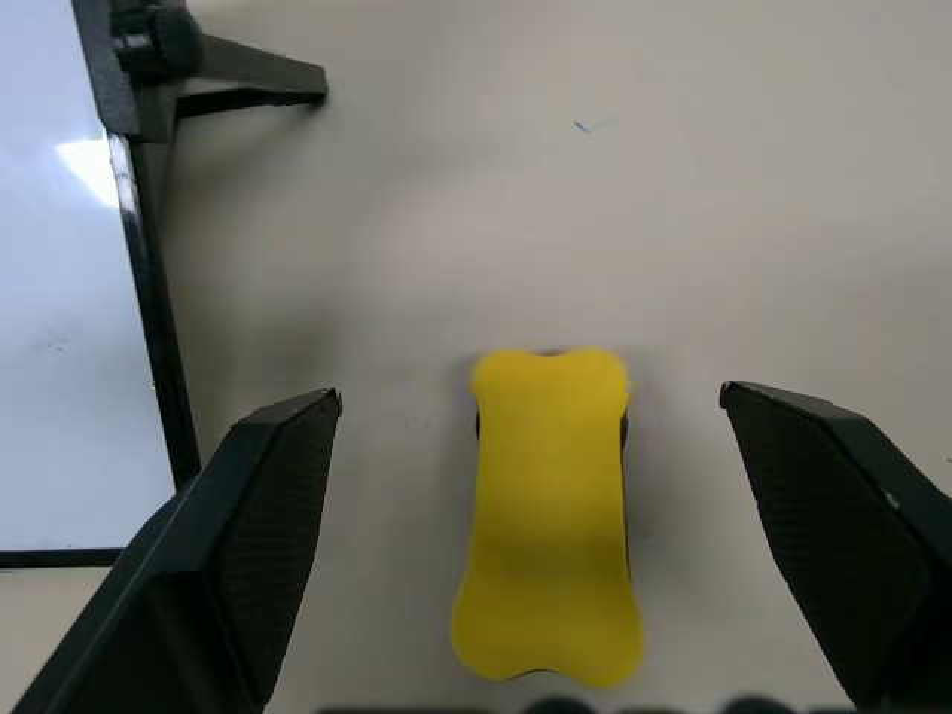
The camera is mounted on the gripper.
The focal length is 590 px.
The small yellow-and-black oblong eraser — how wide is it in reality?
1) 0.3 inches
2) 0.7 inches
3) 0.5 inches
4) 1.2 inches
4)
How long would the small yellow-and-black oblong eraser be if I held it up to a ruler?
1) 1.5 inches
2) 2.5 inches
2)
Camera-to-small yellow-and-black oblong eraser range?
1) 7.6 inches
2) 4.7 inches
3) 12.5 inches
2)
